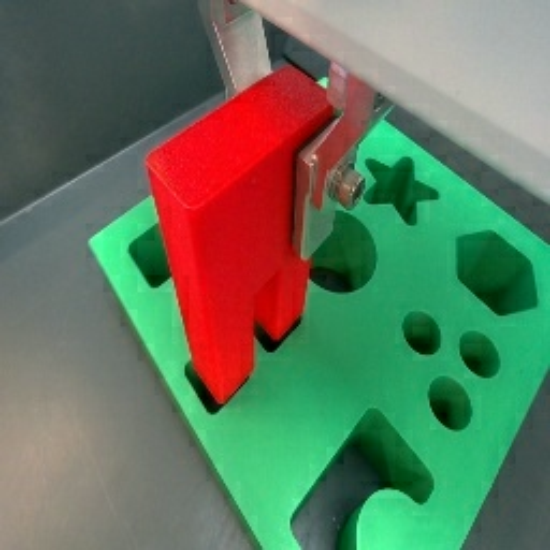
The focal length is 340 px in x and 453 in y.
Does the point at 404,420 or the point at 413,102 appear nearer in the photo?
the point at 413,102

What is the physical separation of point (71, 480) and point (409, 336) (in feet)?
0.70

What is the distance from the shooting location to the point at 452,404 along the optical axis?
0.601ft

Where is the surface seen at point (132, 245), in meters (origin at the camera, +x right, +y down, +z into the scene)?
(-0.088, -0.014, 0.216)

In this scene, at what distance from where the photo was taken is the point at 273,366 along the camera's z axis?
17.9 cm

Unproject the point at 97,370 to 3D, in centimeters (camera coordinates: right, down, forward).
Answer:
(-11.7, 4.9, 22.7)

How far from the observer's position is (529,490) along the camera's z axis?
20.1 centimetres

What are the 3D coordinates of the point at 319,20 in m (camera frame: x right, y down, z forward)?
(0.012, -0.045, 0.078)

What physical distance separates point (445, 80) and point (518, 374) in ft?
0.55

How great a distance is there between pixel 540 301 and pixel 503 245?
0.04m

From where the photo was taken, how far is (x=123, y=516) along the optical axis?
18.9cm

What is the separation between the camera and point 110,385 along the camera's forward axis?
0.22 meters

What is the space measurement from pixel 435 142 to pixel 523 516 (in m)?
0.24

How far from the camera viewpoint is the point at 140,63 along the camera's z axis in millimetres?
314

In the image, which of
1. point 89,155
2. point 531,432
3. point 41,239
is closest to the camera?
point 531,432

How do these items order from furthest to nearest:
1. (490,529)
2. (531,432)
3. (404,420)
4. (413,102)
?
(531,432) → (490,529) → (404,420) → (413,102)

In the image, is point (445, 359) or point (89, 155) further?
point (89, 155)

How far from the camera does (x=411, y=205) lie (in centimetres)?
26.0

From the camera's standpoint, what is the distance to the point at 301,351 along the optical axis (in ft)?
0.60

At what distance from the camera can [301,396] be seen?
0.17m

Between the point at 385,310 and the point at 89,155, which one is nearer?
the point at 385,310

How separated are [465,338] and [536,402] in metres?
0.08

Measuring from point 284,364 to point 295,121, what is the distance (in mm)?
100
